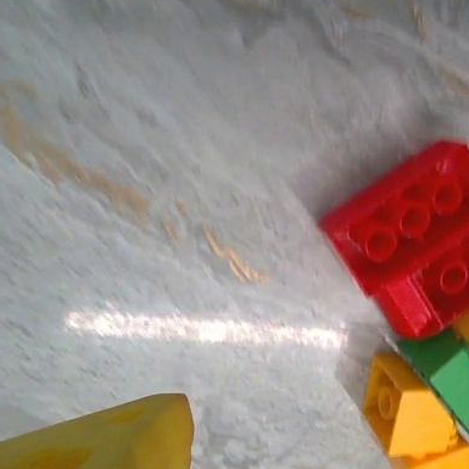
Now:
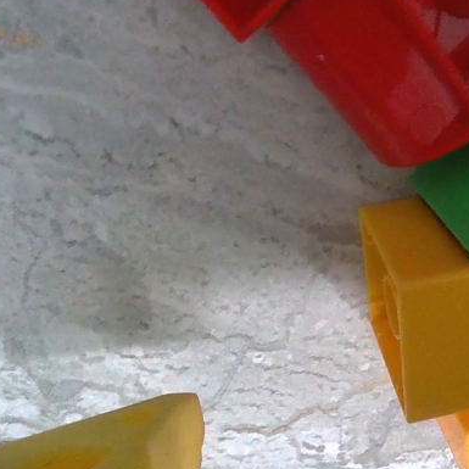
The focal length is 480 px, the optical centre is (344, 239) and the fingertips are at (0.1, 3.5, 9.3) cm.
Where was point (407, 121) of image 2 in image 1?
[410, 320]
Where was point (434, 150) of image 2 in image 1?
[419, 333]
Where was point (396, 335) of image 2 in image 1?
[385, 415]
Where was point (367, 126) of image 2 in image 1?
[393, 321]
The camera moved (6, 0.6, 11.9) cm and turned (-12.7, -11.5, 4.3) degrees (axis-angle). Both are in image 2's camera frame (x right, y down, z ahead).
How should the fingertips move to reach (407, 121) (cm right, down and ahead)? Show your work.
Match in image 1: (410, 320)
Lens distortion: small
Without the rotation = (410, 320) rotated by (12.7, 11.5, -4.3) degrees = (513, 205)
Shift in x = 513 - 407 = 106 px
Pixels from centre = 513 - 344 = 169 px
Depth = (focal length * move right - pixels from centre * move ahead) / shift = (480 * 6 - 169 * 11.9) / 106 = (2880 - 2011.1) / 106 = 868.9 / 106 = 8.2 cm
Right of the camera = (x - centre x) * depth / focal length = (407 - 344) * 8.2 / 480 = 1.1 cm
Down from the camera = (y - centre y) * depth / focal length = (121 - 239) * 8.2 / 480 = -2.0 cm
Offset = (right, down, depth) - fingertips = (1.1, -2.0, 8.2) - (0.1, 3.5, 9.3) = (1.0, -5.5, -1.1) cm
Is that point where the fingertips would close? no
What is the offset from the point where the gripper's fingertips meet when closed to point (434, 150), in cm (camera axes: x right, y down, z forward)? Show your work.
Match in image 1: (419, 333)
Lens distortion: small
Without the rotation = (419, 333) rotated by (12.7, 11.5, -4.3) degrees = (523, 217)
Shift in x = 523 - 434 = 89 px
Pixels from centre = 523 - 344 = 179 px
Depth = (focal length * move right - pixels from centre * move ahead) / shift = (480 * 6 - 179 * 11.9) / 89 = (2880 - 2130.1) / 89 = 749.9 / 89 = 8.4 cm
Right of the camera = (x - centre x) * depth / focal length = (434 - 344) * 8.4 / 480 = 1.6 cm
Down from the camera = (y - centre y) * depth / focal length = (150 - 239) * 8.4 / 480 = -1.6 cm
Offset = (right, down, depth) - fingertips = (1.6, -1.6, 8.4) - (0.1, 3.5, 9.3) = (1.5, -5.1, -0.9) cm
Is that point where the fingertips would close? no
